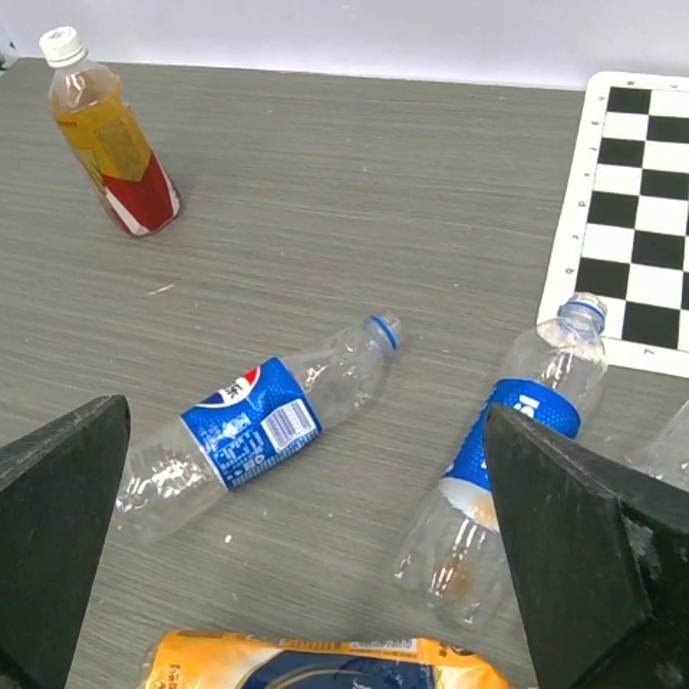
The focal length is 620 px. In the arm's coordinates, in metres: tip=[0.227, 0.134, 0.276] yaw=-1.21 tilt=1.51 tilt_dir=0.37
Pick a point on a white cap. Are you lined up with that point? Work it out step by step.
White cap: pixel (62, 49)
Going straight down, the gripper lands at: (397, 639)
Offset right in the image ~ -0.209 m
Offset up in the image ~ 0.381 m
Image right, in the arm's axes = (cos(yaw), sin(yaw)) = (cos(-1.21), sin(-1.21)) = (0.353, -0.936)
Image up, in the arm's axes = (-sin(yaw), cos(yaw)) = (0.936, 0.353)
Move = offset right * image right + offset up * image up = -0.209 * (0.353, -0.936) + 0.381 * (0.936, 0.353) = (0.283, 0.330) m
New position = tip + move = (0.227, 0.134) + (0.283, 0.330) = (0.510, 0.464) m
Distance to move = sqrt(0.283**2 + 0.330**2) = 0.435 m
Lined up (within 0.02 m)? 0.435 >= 0.02, so no
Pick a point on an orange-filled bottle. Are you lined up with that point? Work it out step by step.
Orange-filled bottle: pixel (92, 114)
Going straight down, the gripper lands at: (397, 639)
Offset right in the image ~ -0.203 m
Offset up in the image ~ 0.364 m
Image right, in the arm's axes = (cos(yaw), sin(yaw)) = (cos(-1.21), sin(-1.21)) = (0.353, -0.936)
Image up, in the arm's axes = (-sin(yaw), cos(yaw)) = (0.936, 0.353)
Move = offset right * image right + offset up * image up = -0.203 * (0.353, -0.936) + 0.364 * (0.936, 0.353) = (0.269, 0.319) m
New position = tip + move = (0.227, 0.134) + (0.269, 0.319) = (0.496, 0.453) m
Distance to move = sqrt(0.269**2 + 0.319**2) = 0.417 m
Lined up (within 0.02 m)? 0.417 >= 0.02, so no
